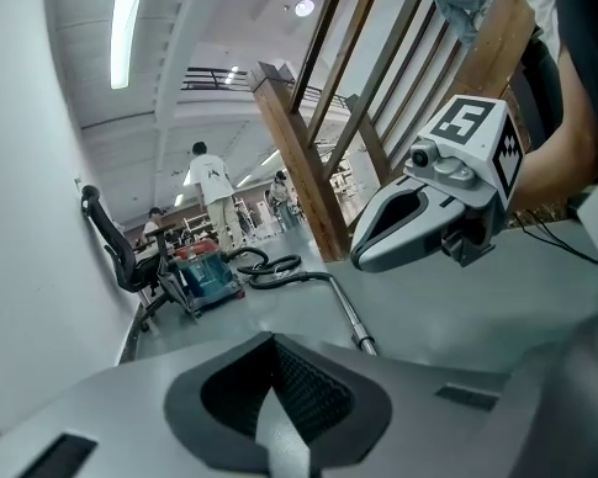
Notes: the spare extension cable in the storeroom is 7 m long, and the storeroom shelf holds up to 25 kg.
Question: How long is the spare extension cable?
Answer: The spare extension cable is 7 m long.

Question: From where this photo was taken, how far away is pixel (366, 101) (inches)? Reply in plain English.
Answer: I'd estimate 28.8 inches.

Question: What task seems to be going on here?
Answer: Someone seems to be handling a pair of hand-held grippers, perhaps to record a demonstration.

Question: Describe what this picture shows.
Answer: A wide-angle view of a large indoor workspace with a gripper in the foreground, a second gripper with square black-and-white markers on the right, a vacuum cleaner and a chair on the left, and people in the background.

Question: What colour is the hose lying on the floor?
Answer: The hose is black.

